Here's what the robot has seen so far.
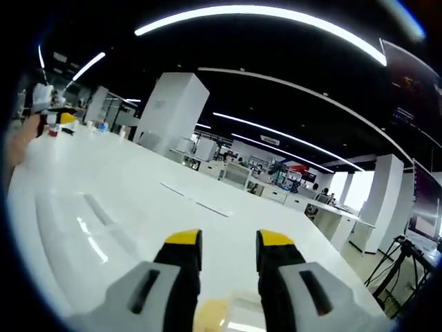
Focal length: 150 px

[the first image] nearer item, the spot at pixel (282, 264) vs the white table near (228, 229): the spot at pixel (282, 264)
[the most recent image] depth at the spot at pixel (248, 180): 2.343 m
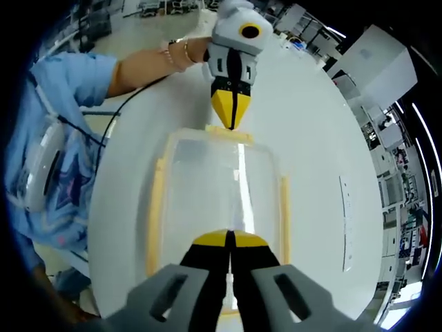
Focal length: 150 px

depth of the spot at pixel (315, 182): 0.299 m
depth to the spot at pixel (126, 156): 0.188 m
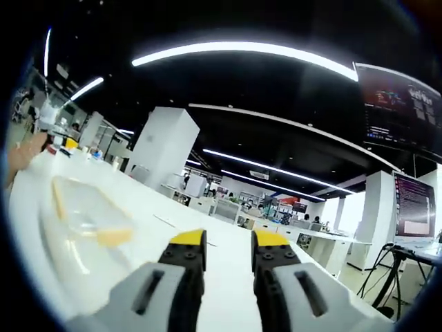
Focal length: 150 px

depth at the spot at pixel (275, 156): 4.247 m
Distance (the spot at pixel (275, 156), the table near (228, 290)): 4.315 m
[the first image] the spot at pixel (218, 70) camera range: 2.572 m
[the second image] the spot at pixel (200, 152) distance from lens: 0.230 m
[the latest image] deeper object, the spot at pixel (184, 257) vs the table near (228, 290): the table near (228, 290)
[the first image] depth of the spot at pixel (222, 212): 0.477 m
